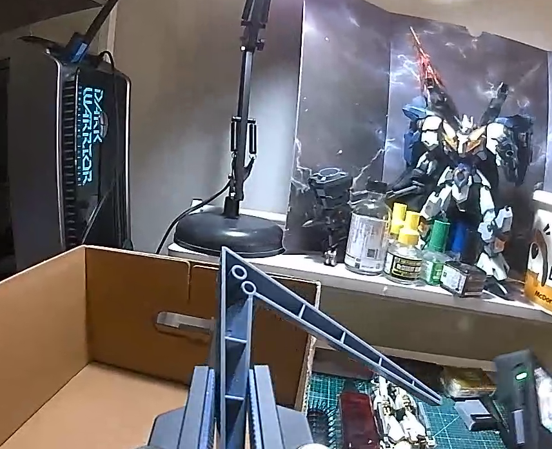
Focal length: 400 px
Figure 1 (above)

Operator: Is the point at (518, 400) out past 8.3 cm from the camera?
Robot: Yes
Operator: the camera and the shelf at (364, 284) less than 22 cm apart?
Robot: No
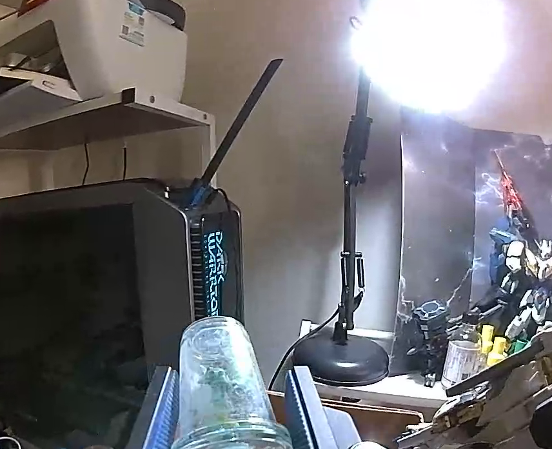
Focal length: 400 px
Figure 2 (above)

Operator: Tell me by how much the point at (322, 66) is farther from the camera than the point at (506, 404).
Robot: About 54.9 cm
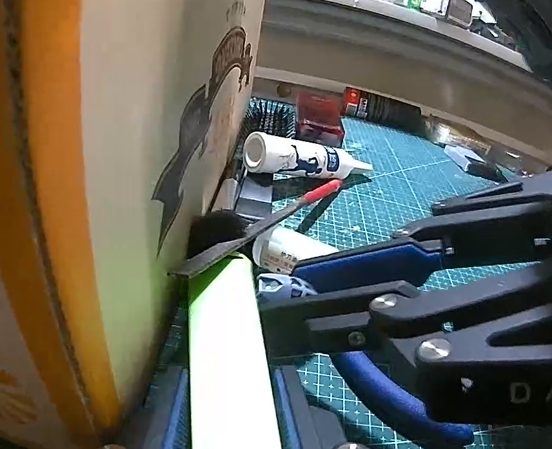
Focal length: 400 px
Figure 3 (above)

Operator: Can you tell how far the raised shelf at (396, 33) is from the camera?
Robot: About 44.7 cm
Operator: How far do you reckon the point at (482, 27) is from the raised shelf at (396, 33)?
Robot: About 11.0 cm
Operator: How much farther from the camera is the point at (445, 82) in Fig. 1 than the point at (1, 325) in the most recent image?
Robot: 50.2 cm
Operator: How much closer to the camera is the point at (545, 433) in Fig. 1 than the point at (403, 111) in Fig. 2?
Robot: 37.5 cm
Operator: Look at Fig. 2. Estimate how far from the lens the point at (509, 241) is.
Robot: About 52.3 cm
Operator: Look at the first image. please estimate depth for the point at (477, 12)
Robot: About 53.5 cm
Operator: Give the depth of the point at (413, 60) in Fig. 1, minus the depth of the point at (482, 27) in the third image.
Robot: 17.4 cm
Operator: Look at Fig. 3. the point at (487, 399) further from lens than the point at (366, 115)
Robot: No
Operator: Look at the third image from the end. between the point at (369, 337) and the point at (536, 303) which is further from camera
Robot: The point at (369, 337)
